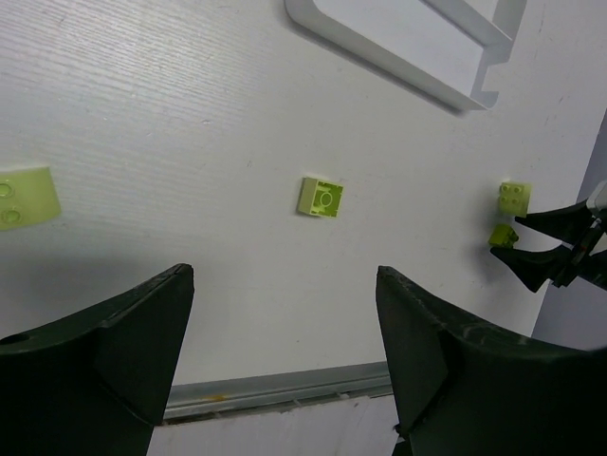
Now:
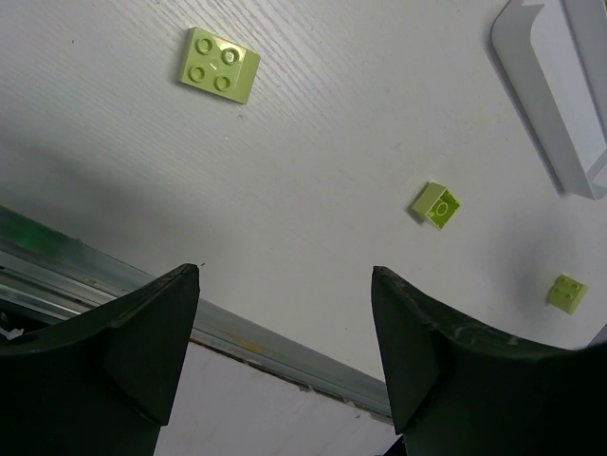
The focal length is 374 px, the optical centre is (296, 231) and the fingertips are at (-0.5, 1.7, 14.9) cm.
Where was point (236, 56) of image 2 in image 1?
[9, 187]
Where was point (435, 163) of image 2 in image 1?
[301, 157]
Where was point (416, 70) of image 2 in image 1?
[227, 87]
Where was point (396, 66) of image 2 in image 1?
[203, 95]
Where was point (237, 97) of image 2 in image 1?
[42, 217]
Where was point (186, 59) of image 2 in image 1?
out of view
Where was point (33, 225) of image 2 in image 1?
out of view
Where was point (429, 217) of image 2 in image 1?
[316, 213]
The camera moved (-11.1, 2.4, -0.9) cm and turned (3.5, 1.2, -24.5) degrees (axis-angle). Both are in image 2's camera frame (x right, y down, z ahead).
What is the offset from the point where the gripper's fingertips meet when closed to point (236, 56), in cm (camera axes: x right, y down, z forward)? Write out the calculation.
Same point in image 1: (9, 187)
Lens distortion: small
Corrected for the turn = (9, 187) rotated by (-3.5, -1.2, 24.5) degrees = (41, 92)
Parallax in x = 41 - 236 = -195 px
Pixels from centre = 41 - 296 = -255 px
Depth = (focal length × move right - pixels from centre × move ahead) / parallax = (374 × (-11.1) - (-255) × (-0.9)) / (-195) = (-4151.4 - 229.5) / (-195) = -4380.9 / (-195) = 22.5 cm
Right of the camera = (x - centre x) × depth / focal length = (236 - 296) × 22.5 / 374 = -3.6 cm
Down from the camera = (y - centre y) × depth / focal length = (56 - 231) × 22.5 / 374 = -10.5 cm
Offset = (right, down, depth) - fingertips = (-3.6, -10.5, 22.5) - (-0.5, 1.7, 14.9) = (-3.1, -12.2, 7.6) cm
Would closing now pinch that exact spot? no
